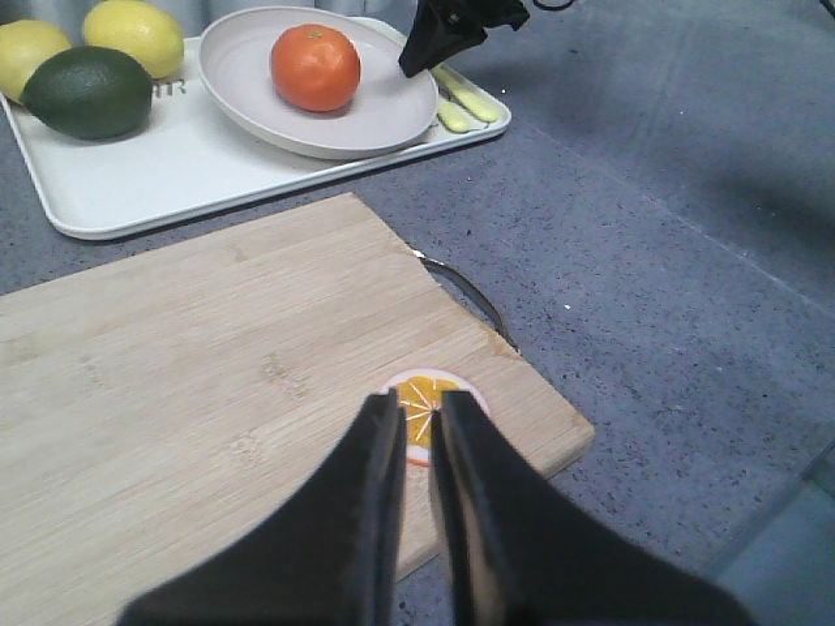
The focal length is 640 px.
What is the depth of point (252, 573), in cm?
6.5
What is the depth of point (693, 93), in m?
0.672
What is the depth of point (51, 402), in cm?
30.4
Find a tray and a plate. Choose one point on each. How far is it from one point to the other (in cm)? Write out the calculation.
Tray: at (192, 166), depth ~ 48.2 cm
Plate: at (393, 110), depth ~ 57.0 cm
Offset across the image ~ 16.1 cm
Depth offset = 57.0 - 48.2 = 8.8 cm
Distance = sqrt(offset across the image**2 + depth offset**2) = sqrt(16.1**2 + 8.8**2) = 18.3 cm
